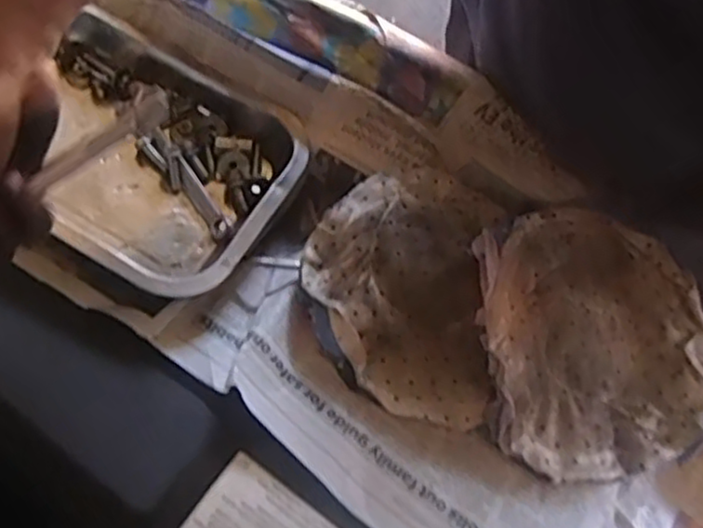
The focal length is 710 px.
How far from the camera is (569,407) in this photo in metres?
0.473

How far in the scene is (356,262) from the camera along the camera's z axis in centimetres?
48.2

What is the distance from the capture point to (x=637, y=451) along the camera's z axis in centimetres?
47.9

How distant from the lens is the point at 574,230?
50.4cm

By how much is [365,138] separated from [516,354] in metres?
0.194

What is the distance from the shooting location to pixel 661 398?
485 mm

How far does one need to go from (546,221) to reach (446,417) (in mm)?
155

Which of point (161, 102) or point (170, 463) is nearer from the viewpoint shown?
point (161, 102)

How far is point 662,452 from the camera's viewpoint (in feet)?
1.569

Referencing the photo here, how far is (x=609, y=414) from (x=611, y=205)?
0.141 m

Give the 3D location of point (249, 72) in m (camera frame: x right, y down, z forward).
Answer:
(-0.079, -0.148, 0.539)

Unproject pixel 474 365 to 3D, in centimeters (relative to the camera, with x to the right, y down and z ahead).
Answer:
(8.0, 6.6, 48.0)

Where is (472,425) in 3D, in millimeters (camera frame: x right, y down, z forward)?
(77, 104, 474)

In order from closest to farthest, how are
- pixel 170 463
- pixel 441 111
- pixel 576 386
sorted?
pixel 170 463 → pixel 576 386 → pixel 441 111

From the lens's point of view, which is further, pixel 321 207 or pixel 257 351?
pixel 321 207

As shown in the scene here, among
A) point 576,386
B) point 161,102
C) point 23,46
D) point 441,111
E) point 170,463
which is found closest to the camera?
point 23,46

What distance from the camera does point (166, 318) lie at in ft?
1.535

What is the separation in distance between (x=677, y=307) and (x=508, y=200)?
131 millimetres

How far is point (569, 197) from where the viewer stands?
1.688 feet

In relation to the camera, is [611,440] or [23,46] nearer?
[23,46]

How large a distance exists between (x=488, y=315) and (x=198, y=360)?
186 millimetres

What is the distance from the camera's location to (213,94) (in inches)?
22.49

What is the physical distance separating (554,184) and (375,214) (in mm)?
129
